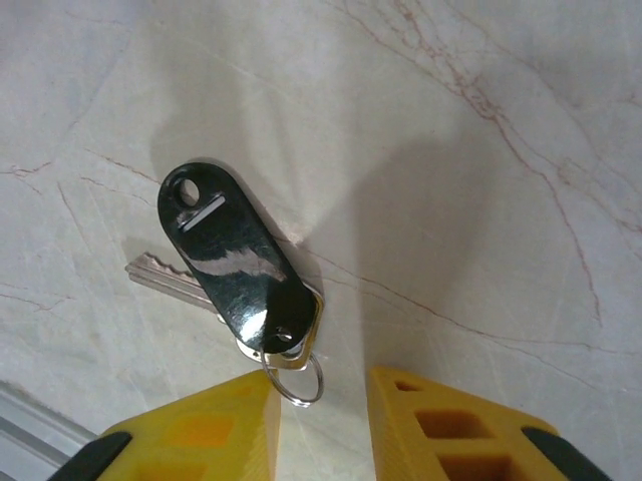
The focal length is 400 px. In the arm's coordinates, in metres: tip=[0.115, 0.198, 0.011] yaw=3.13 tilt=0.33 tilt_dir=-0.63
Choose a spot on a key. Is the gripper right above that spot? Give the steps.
Key: pixel (234, 264)
Spot straight below the gripper: (326, 381)
Gap right in the image ≈ -0.020 m
Gap up in the image ≈ 0.030 m
Image right, in the arm's axes = (cos(yaw), sin(yaw)) = (cos(3.13), sin(3.13)) = (-1.000, 0.012)
Image up, in the arm's axes = (-sin(yaw), cos(yaw)) = (-0.012, -1.000)
Move = gap right × image right + gap up × image up = -0.020 × (-1.000, 0.012) + 0.030 × (-0.012, -1.000) = (0.020, -0.030) m
New position = tip + move = (0.115, 0.198) + (0.020, -0.030) = (0.135, 0.168) m
Length of the move = √(0.020² + (-0.030)²) = 0.036 m
Lined up (within 0.02 m)? 0.036 ≥ 0.02, so no
